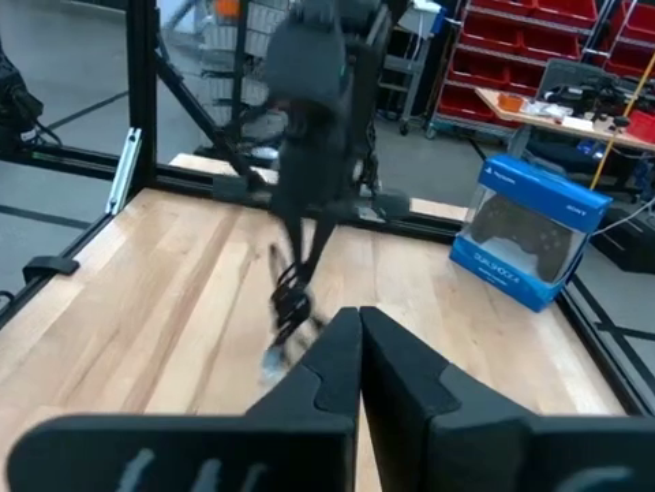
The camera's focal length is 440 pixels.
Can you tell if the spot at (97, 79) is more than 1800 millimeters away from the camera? yes
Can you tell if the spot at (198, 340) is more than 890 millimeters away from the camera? no
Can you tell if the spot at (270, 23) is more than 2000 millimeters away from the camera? yes
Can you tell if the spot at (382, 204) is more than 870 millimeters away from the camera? no
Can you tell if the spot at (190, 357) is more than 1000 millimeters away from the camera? no
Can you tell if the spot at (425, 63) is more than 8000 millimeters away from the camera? no
